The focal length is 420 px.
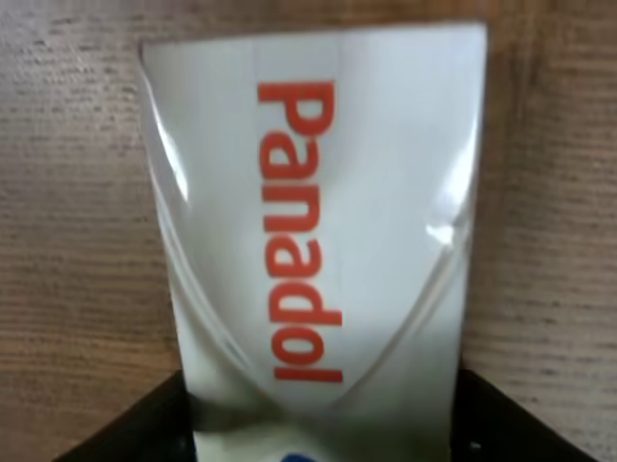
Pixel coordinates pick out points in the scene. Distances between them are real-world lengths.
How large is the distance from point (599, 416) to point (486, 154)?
0.067 m

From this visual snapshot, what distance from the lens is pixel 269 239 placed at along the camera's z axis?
0.063m

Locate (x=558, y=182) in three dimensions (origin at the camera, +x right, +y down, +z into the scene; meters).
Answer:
(0.049, -0.009, 0.078)

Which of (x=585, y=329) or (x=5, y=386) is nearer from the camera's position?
(x=585, y=329)

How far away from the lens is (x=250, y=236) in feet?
0.209

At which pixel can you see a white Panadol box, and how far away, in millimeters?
(312, 193), 60 millimeters

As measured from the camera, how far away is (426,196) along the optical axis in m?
0.058

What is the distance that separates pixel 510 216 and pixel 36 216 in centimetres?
10.8

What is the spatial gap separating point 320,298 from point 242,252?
14 mm

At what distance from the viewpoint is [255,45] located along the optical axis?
0.188ft

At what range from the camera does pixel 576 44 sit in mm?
71

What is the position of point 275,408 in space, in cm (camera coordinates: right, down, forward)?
(-0.5, 3.1, 7.2)

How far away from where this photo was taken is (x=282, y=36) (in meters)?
0.057

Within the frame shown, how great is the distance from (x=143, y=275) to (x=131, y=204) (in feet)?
0.057

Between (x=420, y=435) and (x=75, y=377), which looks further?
(x=75, y=377)

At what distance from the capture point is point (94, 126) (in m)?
0.093

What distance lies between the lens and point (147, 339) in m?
0.108

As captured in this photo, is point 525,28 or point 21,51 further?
point 21,51
